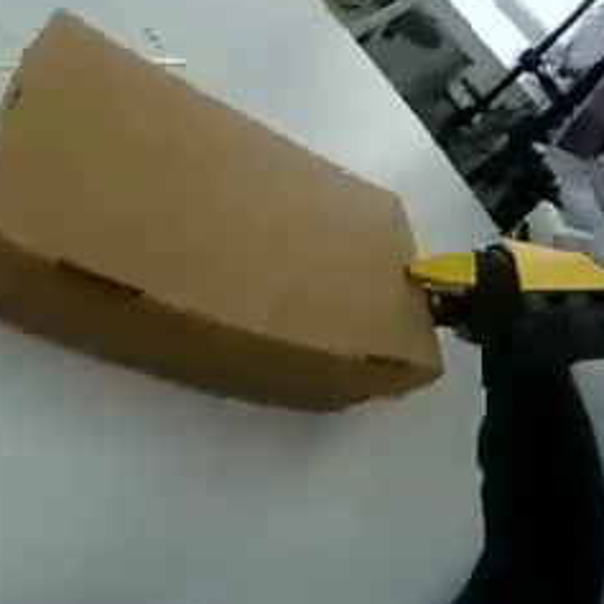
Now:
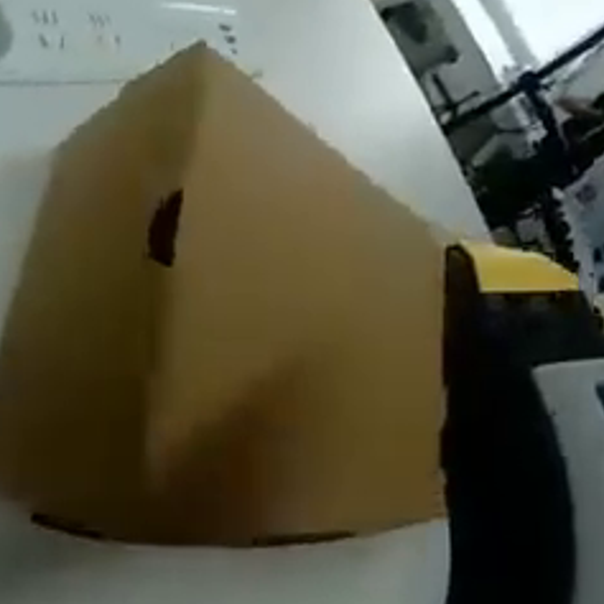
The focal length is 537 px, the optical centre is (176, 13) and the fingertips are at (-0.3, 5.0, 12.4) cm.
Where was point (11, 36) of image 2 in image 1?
out of view
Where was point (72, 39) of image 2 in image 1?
[21, 41]
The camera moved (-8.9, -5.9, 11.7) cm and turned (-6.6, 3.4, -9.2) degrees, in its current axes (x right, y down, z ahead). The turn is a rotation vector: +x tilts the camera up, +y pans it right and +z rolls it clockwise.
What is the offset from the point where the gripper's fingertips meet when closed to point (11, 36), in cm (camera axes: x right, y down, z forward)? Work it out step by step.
Same point in image 1: out of view, so can't triangulate
Depth ≈ 25.2 cm
Right of the camera ≈ -8.0 cm
Down from the camera ≈ 1.1 cm
Offset = (right, down, depth) − fingertips = (-8.0, 1.1, 25.2) − (-0.3, 5.0, 12.4) = (-7.7, -3.9, 12.8) cm
Between the fingers? no
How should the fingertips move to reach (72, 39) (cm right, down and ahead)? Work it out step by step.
Same point in image 1: (21, 41)
Lens distortion: small
With the camera's turn undone = (21, 41) rotated by (6.6, -3.4, 9.2) degrees = (-12, -49)
Parallax in y = -49 − 39 = -88 px
Pixels from centre = -49 − 13 = -62 px
Depth = (focal length × move down − pixels from centre × move ahead) ÷ parallax = (537 × (-5.9) − (-62) × 11.7) ÷ (-88) = (-3168.3 − (-725.4)) ÷ (-88) = -2442.9 ÷ (-88) = 27.8 cm
Right of the camera = (x − centre x) × depth ÷ focal length = (72 − 176) × 27.8 ÷ 537 = -5.4 cm
Down from the camera = (y − centre y) × depth ÷ focal length = (39 − 13) × 27.8 ÷ 537 = 1.3 cm
Offset = (right, down, depth) − fingertips = (-5.4, 1.3, 27.8) − (-0.3, 5.0, 12.4) = (-5.1, -3.7, 15.4) cm
Between the fingers? no
